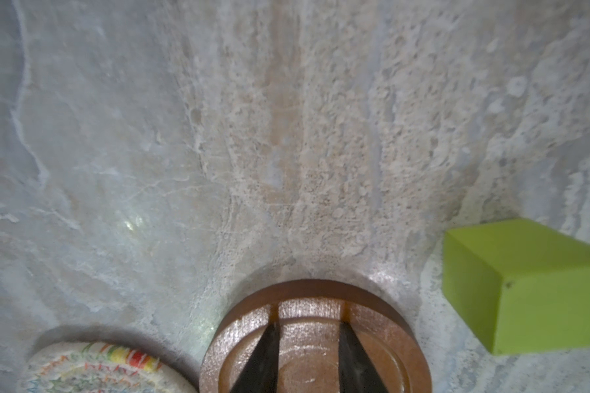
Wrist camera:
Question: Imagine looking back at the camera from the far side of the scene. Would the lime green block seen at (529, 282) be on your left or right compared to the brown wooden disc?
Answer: left

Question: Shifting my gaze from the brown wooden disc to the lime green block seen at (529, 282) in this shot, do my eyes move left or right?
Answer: right

